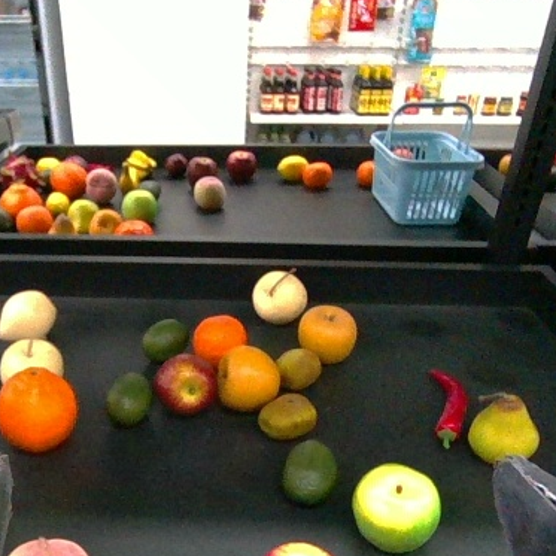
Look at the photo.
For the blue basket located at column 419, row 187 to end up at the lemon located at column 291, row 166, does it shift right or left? left
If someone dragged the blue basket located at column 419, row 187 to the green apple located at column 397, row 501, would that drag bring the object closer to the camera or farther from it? closer
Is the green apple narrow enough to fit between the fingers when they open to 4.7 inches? yes
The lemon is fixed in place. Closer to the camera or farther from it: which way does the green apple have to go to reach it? farther
